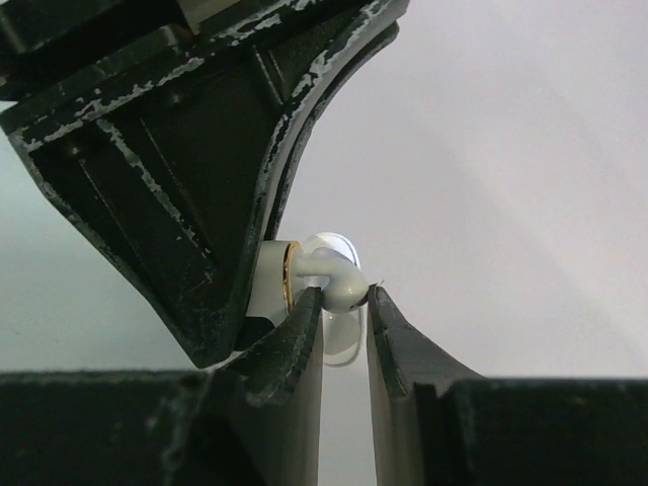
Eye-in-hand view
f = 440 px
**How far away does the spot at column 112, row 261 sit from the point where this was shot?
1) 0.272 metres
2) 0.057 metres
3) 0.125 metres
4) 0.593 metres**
3)

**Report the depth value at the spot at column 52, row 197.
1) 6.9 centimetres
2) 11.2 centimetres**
2)

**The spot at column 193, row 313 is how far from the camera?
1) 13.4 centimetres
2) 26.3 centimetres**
1)

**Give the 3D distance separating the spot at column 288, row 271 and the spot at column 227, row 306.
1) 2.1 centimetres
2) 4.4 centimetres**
1)

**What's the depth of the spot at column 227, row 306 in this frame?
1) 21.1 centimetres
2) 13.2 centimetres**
2)

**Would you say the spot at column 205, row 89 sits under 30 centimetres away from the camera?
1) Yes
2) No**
1)

